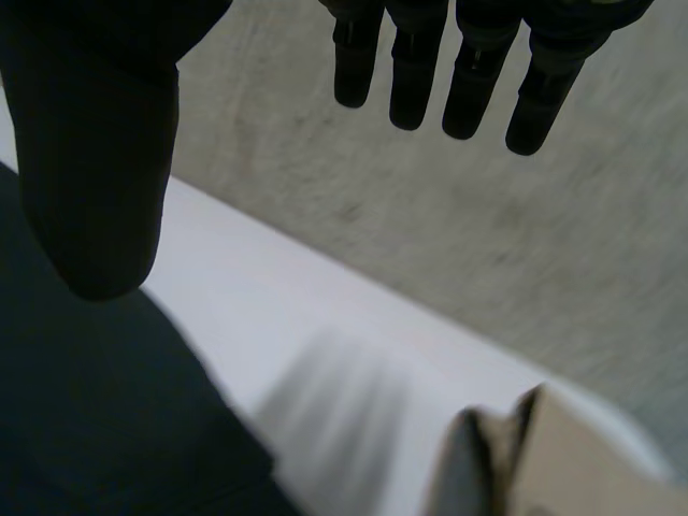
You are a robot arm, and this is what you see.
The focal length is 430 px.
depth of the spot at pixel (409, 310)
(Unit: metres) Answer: That's 0.523 metres.
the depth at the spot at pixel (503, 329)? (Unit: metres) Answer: The camera is 0.550 metres from the spot at pixel (503, 329).
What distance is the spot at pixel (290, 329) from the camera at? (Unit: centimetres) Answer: Roughly 37.2 centimetres from the viewpoint.
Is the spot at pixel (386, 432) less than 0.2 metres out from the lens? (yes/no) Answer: No.
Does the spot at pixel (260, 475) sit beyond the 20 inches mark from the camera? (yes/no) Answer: No.
